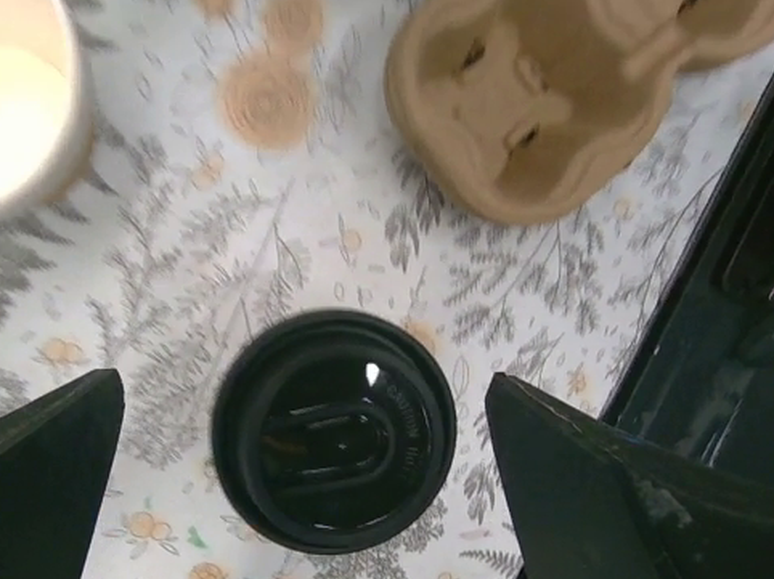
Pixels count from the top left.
**Question:** Cropping away the half of the image with the brown pulp cup carrier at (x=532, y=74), which half would be kept, left or right?
**Answer:** left

**Question:** If objects in the photo were listed from top to bottom, which of the brown pulp cup carrier or the black lid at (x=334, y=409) would come earlier?
**Answer:** the brown pulp cup carrier

**Question:** Sliding the brown pulp cup carrier straight sideways out of the frame, which way is the shorter trip, right or left?
**Answer:** right

